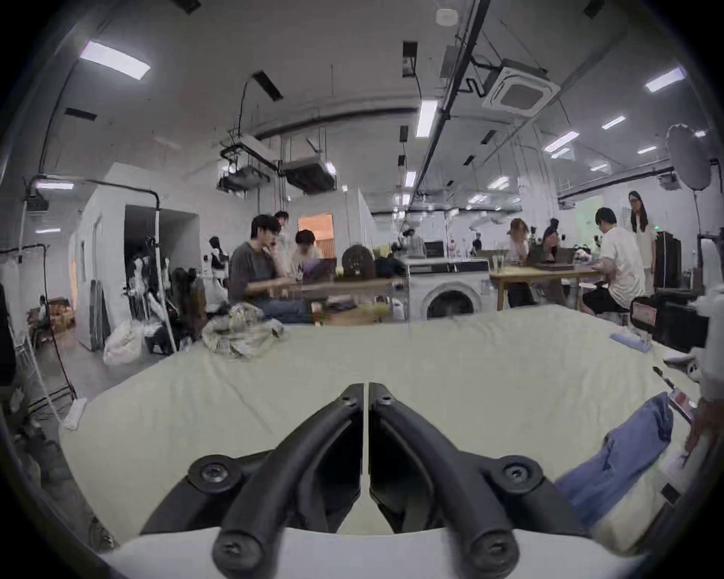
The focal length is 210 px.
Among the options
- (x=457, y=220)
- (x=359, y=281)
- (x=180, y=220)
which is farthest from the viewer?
(x=457, y=220)

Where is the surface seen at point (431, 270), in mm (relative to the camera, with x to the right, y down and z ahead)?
(458, -130, 1365)

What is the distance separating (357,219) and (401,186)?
3.027 m

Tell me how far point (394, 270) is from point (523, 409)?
1.310 m

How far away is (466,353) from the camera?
612 millimetres

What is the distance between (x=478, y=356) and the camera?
576mm

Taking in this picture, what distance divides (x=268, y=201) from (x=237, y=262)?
16.896 ft

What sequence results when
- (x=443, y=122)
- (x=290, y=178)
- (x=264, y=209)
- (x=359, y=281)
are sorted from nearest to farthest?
(x=359, y=281)
(x=443, y=122)
(x=290, y=178)
(x=264, y=209)

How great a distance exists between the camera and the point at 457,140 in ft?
19.256

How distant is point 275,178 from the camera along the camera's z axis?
5502 mm

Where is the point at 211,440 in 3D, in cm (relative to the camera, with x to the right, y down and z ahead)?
(-29.5, 29.4, 28.2)

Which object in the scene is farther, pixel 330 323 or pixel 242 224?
pixel 242 224

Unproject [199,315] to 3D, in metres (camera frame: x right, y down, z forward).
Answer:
(-3.456, 0.537, 3.702)

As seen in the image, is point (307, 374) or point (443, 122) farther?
point (443, 122)

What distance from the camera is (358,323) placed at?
5.032 ft

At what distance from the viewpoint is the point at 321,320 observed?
1.708m

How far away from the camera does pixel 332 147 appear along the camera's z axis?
608.9cm

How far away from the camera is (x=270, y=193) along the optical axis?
5526 mm

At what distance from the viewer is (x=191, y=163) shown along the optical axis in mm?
3931

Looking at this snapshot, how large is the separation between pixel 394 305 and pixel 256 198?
19.209ft

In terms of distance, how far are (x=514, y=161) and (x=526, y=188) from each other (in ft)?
3.467

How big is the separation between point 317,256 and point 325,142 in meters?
5.691

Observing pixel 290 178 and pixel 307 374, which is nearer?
pixel 307 374
